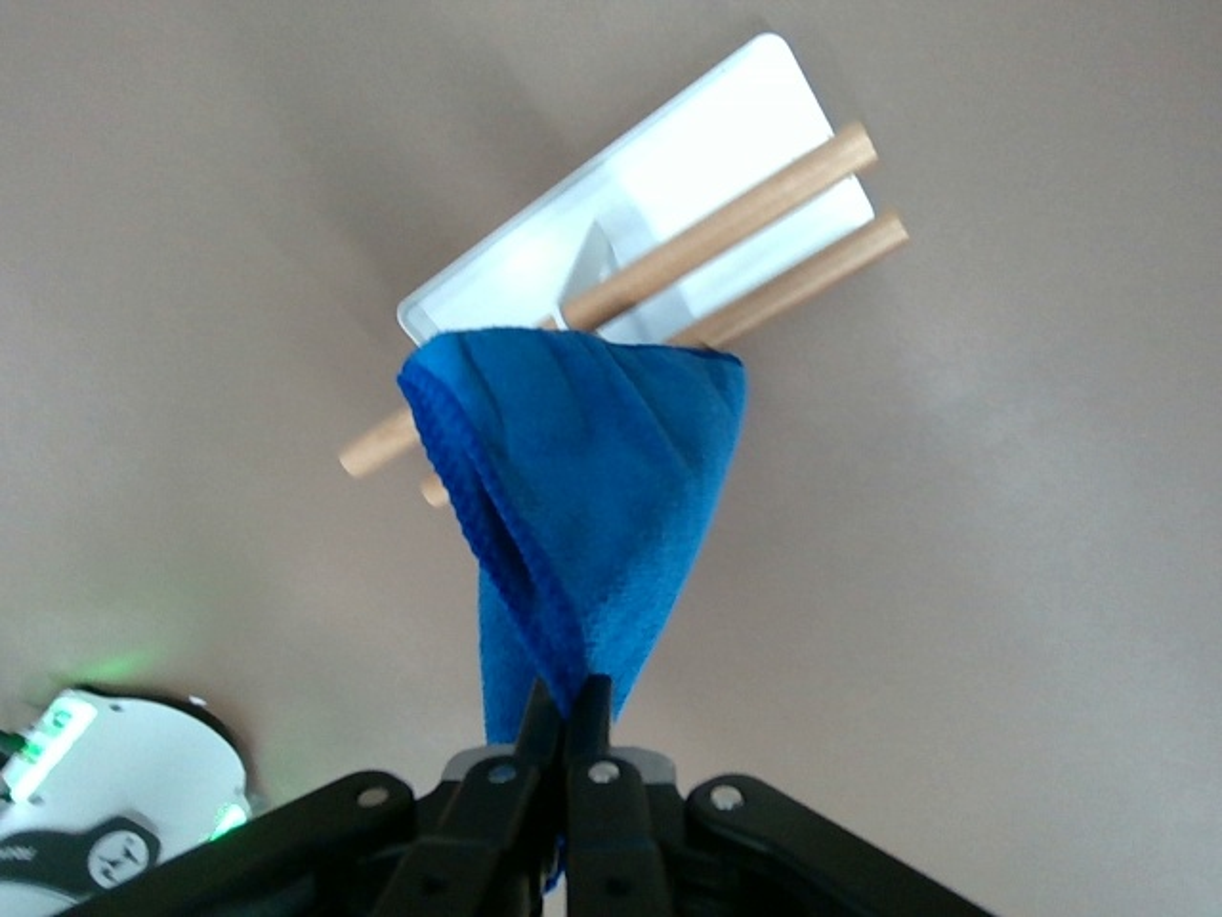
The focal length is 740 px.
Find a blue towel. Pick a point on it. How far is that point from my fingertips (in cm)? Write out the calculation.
Where the fingertips would meet: pixel (570, 746), depth ≈ 16.4 cm
Blue towel: pixel (579, 447), depth ≈ 17.1 cm
Forward = object depth - fingertip depth = 17.1 - 16.4 = 0.7 cm
Right of the fingertips ≈ 0.2 cm
Down from the fingertips ≈ -6.7 cm
Straight-line distance = sqrt(forward^2 + right^2 + down^2) = sqrt(0.7^2 + 0.2^2 + (-6.7)^2) = 6.7 cm
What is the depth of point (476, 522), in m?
0.150
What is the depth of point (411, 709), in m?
0.588
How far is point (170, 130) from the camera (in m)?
0.374
